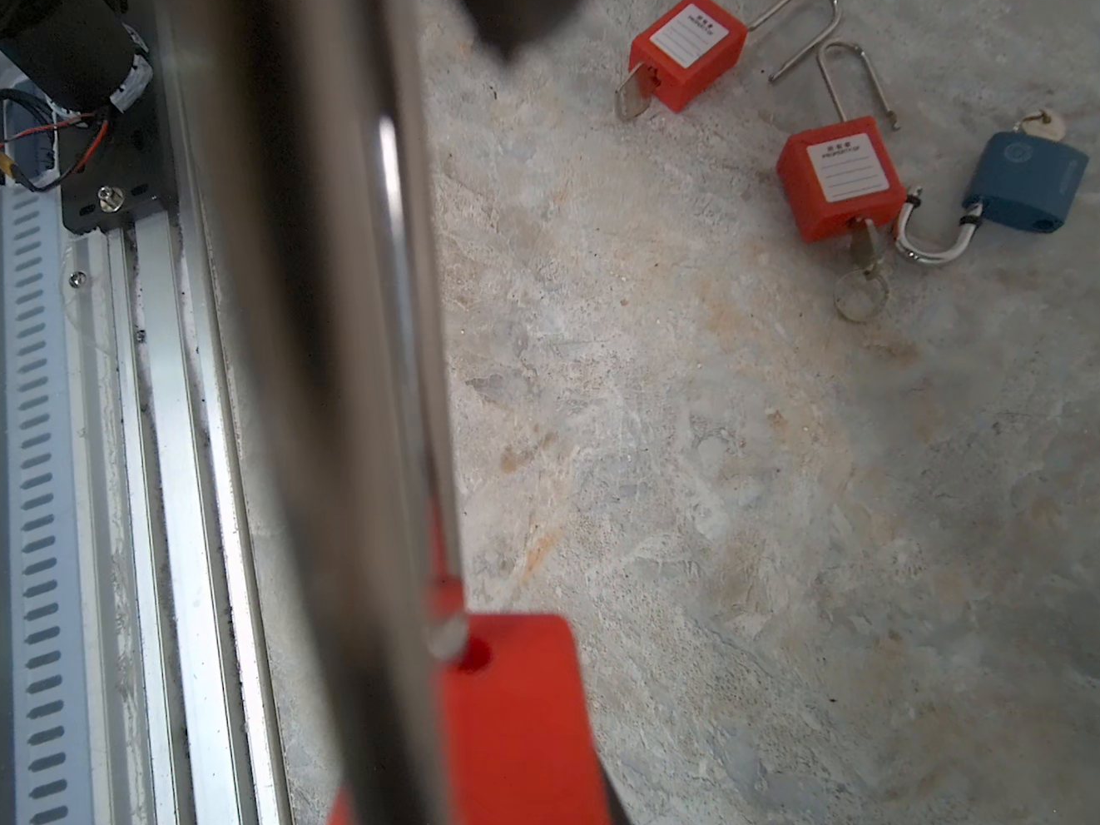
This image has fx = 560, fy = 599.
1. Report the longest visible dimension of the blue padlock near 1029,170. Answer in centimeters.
5.7 cm
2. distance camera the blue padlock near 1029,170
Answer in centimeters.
25.1 cm
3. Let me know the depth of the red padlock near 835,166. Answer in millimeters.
259 mm
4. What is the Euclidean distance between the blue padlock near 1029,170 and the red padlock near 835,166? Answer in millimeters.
82 mm
